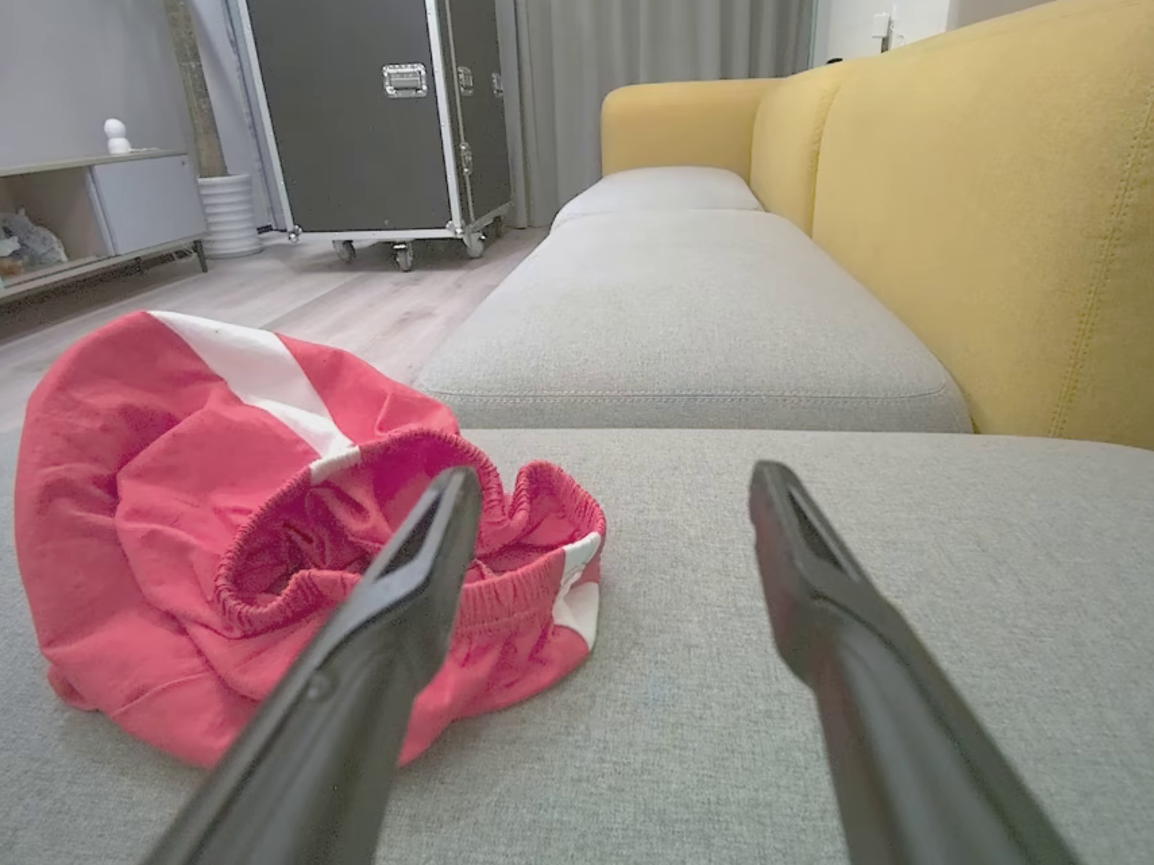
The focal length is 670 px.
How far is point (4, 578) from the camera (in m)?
0.304
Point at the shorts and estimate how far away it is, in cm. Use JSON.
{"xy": [186, 528], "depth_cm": 24.8}
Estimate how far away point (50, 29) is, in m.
2.370
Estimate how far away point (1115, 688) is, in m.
0.234
